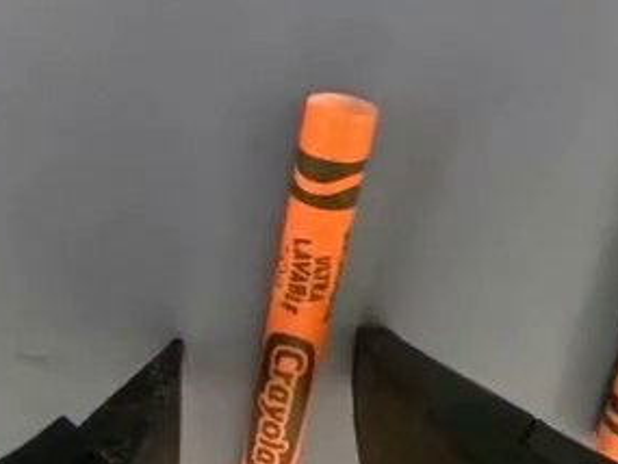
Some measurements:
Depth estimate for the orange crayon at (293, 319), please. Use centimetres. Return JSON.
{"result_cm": 9.9}

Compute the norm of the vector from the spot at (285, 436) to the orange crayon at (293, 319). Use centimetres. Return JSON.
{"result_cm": 2.2}

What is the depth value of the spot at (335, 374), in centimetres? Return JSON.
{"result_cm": 10.8}

